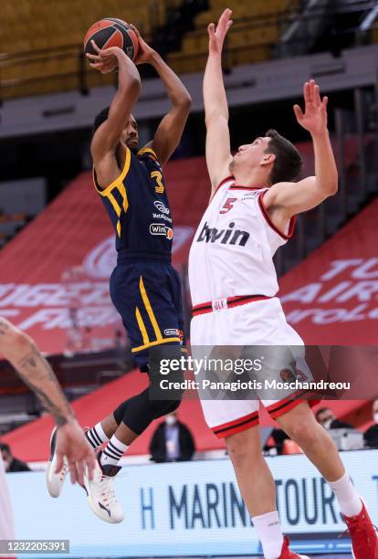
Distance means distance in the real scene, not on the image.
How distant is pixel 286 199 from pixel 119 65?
1636 millimetres

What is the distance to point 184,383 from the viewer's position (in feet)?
35.0

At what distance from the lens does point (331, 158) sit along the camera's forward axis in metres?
9.55

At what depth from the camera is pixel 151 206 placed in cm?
1116

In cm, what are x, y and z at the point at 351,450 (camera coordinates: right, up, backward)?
(115, -122, -1339)

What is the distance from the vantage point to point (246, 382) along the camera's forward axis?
974 cm

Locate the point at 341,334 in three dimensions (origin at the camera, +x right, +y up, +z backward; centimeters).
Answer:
(210, -76, -2592)

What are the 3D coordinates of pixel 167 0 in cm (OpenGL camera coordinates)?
(-44, 571, -3858)

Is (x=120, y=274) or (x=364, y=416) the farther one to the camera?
(x=364, y=416)

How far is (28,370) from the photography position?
23.1 ft

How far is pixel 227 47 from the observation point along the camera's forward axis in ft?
116

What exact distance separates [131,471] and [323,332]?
11888 millimetres

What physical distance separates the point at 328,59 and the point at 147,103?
4074mm

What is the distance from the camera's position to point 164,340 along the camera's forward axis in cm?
1089

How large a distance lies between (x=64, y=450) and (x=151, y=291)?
13.3 ft

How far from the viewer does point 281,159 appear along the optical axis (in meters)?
10.7

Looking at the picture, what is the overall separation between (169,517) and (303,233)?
54.1 feet

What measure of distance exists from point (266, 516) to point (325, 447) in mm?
458

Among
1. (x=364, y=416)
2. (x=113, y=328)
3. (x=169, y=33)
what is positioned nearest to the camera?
(x=364, y=416)

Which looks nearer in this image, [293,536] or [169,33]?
[293,536]

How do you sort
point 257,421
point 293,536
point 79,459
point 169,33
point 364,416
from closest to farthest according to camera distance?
point 79,459 → point 257,421 → point 293,536 → point 364,416 → point 169,33

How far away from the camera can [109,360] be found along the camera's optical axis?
2811 centimetres

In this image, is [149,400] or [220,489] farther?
[220,489]
